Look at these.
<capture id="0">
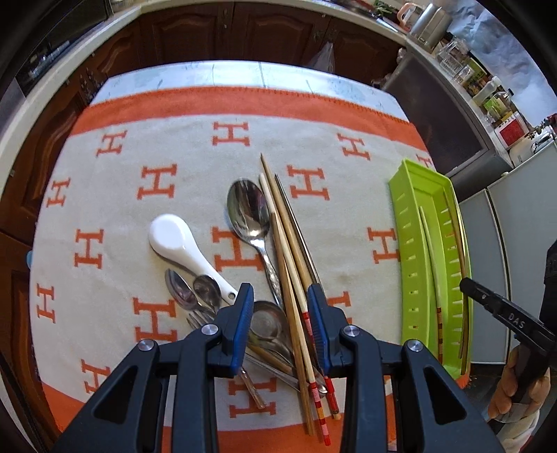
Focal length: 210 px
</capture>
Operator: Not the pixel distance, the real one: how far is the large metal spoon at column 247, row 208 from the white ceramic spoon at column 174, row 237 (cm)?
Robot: 7.4
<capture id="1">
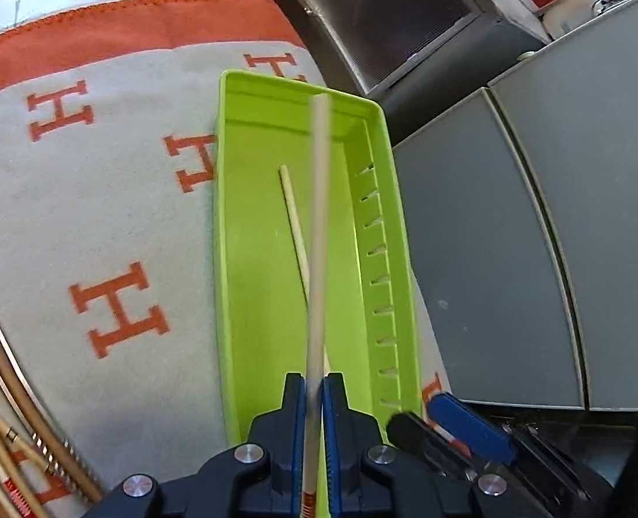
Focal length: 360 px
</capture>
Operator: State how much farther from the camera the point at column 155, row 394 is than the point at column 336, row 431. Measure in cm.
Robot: 9.0
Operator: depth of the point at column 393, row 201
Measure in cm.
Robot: 22.9
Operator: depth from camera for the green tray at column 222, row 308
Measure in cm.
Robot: 17.4
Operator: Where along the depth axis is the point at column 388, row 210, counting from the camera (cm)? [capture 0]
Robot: 25.9
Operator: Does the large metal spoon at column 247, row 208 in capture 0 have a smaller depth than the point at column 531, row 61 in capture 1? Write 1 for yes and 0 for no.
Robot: 1
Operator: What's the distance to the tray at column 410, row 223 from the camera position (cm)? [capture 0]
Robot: 22.3
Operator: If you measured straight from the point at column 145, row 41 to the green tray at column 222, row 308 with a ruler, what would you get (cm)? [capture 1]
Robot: 22.3
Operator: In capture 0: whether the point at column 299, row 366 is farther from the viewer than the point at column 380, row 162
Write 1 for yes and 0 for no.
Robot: 0
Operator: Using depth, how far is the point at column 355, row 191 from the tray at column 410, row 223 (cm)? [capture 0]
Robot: 8.1
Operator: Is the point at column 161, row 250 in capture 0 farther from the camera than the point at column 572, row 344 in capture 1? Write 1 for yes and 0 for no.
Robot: 0
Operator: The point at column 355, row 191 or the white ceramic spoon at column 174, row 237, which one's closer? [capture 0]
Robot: white ceramic spoon at column 174, row 237
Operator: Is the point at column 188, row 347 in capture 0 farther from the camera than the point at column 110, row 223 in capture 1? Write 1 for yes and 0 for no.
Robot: 0
